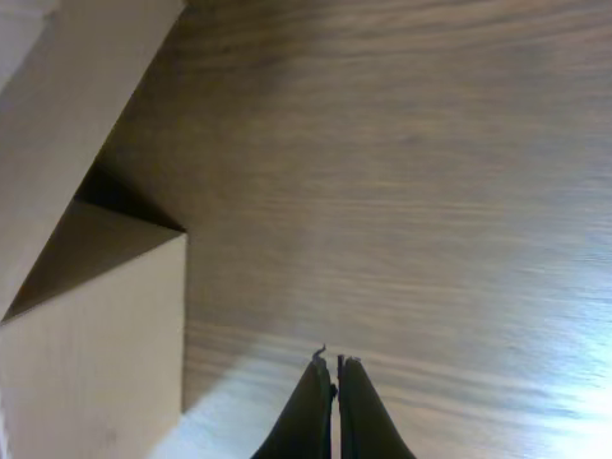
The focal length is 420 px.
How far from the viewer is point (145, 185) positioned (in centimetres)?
22.0

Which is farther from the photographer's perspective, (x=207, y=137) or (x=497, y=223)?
(x=207, y=137)

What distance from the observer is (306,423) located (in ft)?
0.212

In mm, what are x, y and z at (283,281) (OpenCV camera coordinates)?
(-11, 26, 207)

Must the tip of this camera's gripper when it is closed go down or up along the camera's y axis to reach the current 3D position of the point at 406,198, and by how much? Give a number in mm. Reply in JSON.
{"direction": "up", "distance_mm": 48}

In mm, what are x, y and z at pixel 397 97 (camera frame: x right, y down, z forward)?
(36, -52, 159)

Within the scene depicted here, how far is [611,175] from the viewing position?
5.48 inches

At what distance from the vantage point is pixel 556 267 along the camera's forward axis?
156 mm

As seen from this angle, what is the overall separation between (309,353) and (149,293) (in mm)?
84

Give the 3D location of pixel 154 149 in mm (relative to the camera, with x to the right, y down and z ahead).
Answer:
(-75, -40, 211)

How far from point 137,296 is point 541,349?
0.180m

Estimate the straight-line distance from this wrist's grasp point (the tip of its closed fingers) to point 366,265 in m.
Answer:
0.096

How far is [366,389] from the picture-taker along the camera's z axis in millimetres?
75

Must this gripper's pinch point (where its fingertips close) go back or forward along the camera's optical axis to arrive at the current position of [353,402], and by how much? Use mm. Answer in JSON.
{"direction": "back", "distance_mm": 24}

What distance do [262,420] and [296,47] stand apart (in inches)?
7.92

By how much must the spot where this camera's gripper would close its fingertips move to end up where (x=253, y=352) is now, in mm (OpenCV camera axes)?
(-36, 33, 135)

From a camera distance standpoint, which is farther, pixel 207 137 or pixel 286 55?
pixel 207 137

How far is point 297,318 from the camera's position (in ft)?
0.692

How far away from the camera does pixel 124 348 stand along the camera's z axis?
0.195 meters

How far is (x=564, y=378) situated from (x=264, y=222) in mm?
150

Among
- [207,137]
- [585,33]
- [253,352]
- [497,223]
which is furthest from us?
[253,352]

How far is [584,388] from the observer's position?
0.546 feet

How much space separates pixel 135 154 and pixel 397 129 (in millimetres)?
134

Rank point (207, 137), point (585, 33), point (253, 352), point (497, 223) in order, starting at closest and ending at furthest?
point (585, 33)
point (497, 223)
point (207, 137)
point (253, 352)

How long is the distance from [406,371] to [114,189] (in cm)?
17.9

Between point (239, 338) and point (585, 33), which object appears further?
point (239, 338)

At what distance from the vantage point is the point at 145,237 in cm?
20.9
